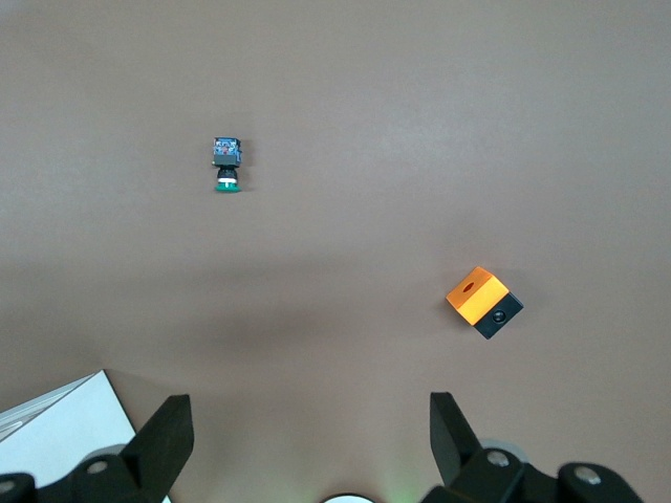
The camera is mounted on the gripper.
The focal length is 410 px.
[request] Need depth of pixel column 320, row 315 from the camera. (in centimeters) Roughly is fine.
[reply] 66
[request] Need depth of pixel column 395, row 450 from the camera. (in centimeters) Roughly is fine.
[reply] 70
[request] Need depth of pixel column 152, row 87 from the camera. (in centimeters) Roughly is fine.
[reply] 61
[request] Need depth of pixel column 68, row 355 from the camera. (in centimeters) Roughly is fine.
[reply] 69
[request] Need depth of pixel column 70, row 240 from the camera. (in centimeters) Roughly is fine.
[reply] 66
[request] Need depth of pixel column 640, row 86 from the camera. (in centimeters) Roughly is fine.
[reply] 59
